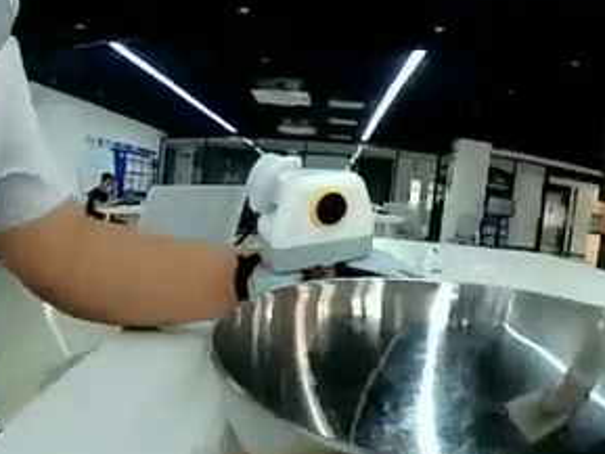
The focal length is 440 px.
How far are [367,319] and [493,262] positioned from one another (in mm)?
1066

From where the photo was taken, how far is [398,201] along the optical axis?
243.24 inches

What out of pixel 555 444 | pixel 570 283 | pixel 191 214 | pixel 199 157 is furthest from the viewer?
pixel 199 157

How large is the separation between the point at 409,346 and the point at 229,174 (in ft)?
22.875

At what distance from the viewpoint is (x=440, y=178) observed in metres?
6.020

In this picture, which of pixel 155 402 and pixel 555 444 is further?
pixel 155 402

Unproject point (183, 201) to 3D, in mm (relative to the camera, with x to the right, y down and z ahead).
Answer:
(-408, -96, 1465)

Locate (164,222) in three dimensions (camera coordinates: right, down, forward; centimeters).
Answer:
(-48.1, -3.2, 148.0)

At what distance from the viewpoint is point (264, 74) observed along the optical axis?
5710 mm

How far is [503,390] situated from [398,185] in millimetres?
6164

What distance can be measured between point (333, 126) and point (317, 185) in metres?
6.381

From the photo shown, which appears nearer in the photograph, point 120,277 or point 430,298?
point 430,298

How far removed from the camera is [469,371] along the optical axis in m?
0.193

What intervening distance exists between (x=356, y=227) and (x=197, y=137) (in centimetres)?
723.2

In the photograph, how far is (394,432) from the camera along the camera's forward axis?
0.587ft

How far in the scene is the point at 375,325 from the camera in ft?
0.705

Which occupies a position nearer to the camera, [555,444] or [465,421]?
[555,444]

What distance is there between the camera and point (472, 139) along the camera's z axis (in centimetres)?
603.4

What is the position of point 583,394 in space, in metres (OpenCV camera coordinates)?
(0.118, 0.071, 0.151)

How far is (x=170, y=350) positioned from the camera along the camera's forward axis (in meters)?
0.379

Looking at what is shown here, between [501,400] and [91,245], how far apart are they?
14.14 inches

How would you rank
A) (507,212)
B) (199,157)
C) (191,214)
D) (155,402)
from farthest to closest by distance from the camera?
(199,157) → (507,212) → (191,214) → (155,402)

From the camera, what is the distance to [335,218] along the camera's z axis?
294mm
